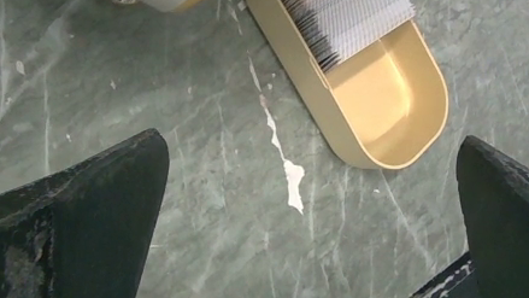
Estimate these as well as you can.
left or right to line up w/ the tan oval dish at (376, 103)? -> right
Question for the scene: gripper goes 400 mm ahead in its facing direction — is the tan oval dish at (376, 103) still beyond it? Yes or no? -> No.
